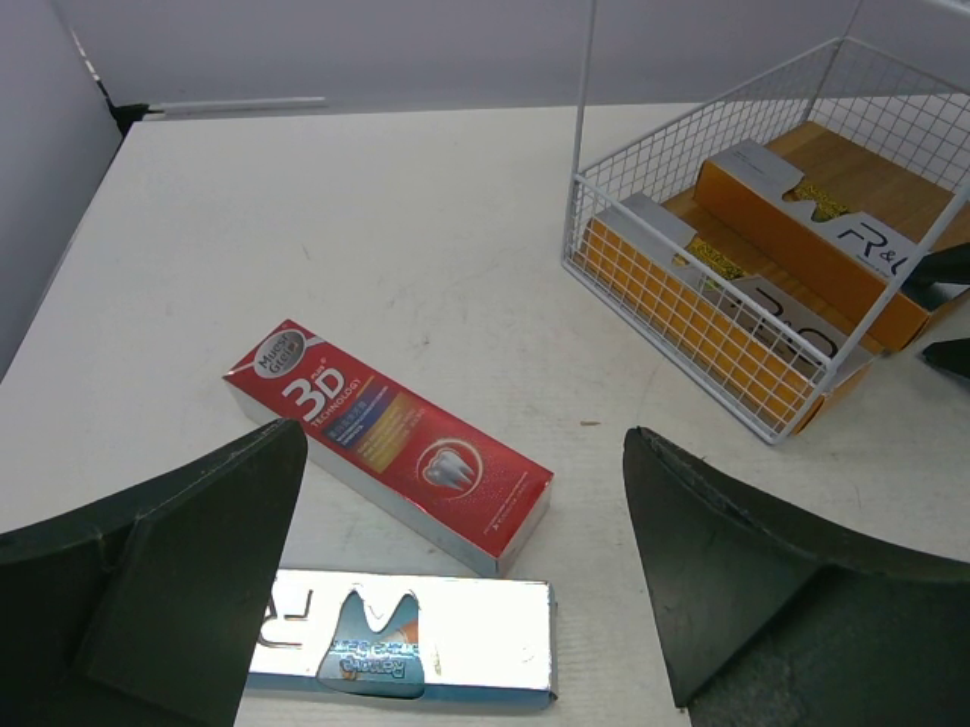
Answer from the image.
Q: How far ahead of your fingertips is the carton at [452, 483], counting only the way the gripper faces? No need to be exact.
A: 7 cm.
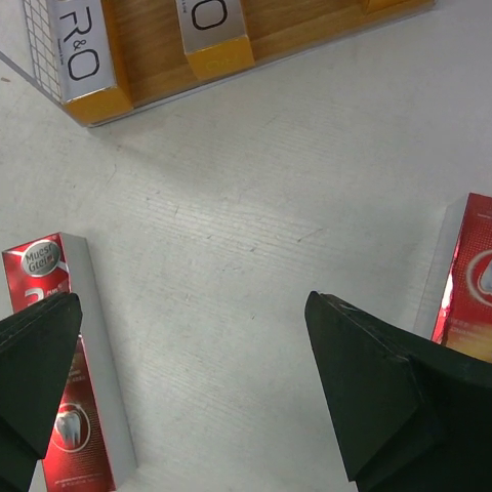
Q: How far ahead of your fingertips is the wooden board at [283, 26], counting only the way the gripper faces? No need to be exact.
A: 26 cm.
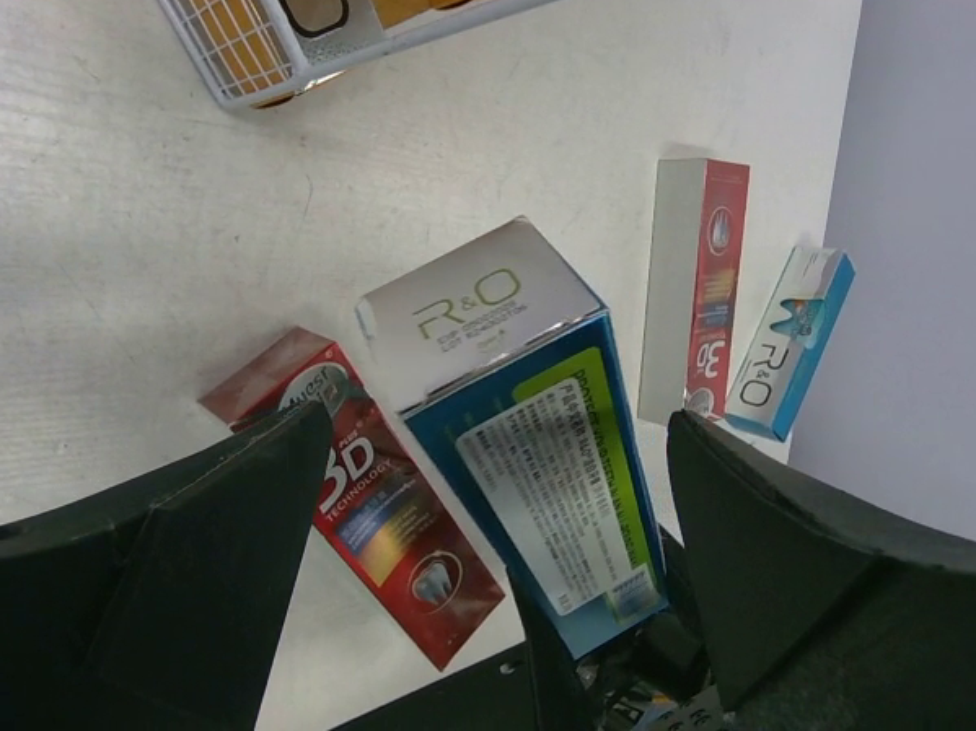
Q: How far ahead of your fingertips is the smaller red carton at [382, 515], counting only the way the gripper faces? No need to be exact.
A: 5 cm.
